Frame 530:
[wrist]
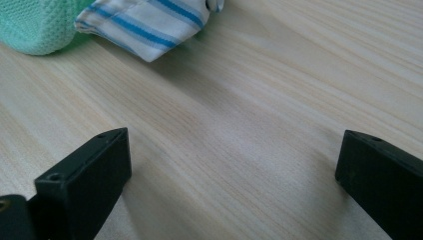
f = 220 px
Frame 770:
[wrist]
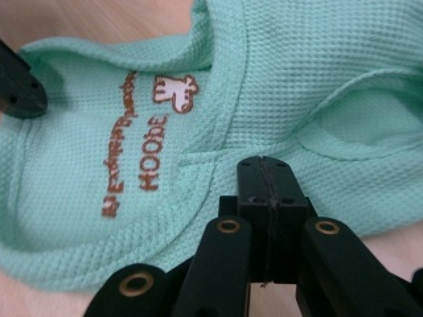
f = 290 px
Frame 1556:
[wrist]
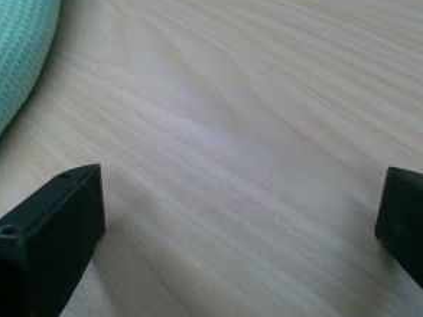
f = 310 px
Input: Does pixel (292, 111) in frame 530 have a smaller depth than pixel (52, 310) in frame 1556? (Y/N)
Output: N
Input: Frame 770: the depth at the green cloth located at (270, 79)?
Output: 13 centimeters
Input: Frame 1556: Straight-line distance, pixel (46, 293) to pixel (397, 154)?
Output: 12 centimeters
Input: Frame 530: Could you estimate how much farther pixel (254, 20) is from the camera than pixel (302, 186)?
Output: 5 centimeters
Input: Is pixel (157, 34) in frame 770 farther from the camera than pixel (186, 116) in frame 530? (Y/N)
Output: Y
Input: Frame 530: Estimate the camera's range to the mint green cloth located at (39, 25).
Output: 12 centimeters
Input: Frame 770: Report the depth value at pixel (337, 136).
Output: 12 centimeters
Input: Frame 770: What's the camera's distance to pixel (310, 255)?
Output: 6 centimeters
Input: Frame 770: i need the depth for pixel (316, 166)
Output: 11 centimeters
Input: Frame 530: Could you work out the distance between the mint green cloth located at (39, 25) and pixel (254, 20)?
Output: 12 centimeters
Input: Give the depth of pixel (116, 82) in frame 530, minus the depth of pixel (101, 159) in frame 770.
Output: -2 centimeters
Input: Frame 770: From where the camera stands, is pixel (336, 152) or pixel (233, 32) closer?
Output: Pixel (336, 152)
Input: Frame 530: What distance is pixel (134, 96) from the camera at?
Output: 12 centimeters
